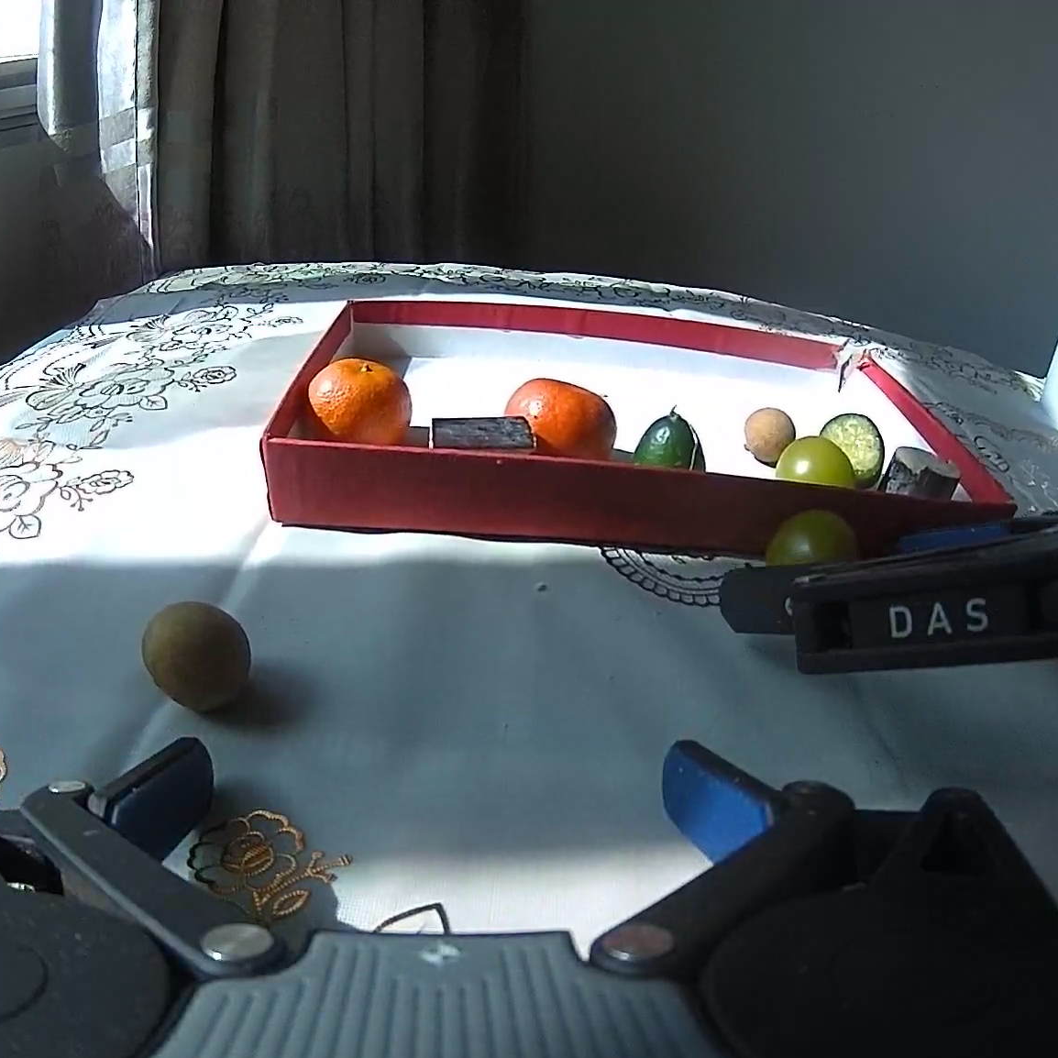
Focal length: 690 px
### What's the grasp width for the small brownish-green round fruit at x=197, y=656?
The small brownish-green round fruit at x=197, y=656 is approximately 3.0 centimeters in width.

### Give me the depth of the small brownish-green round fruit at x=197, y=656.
In this image, the depth of the small brownish-green round fruit at x=197, y=656 is roughly 16.0 centimeters.

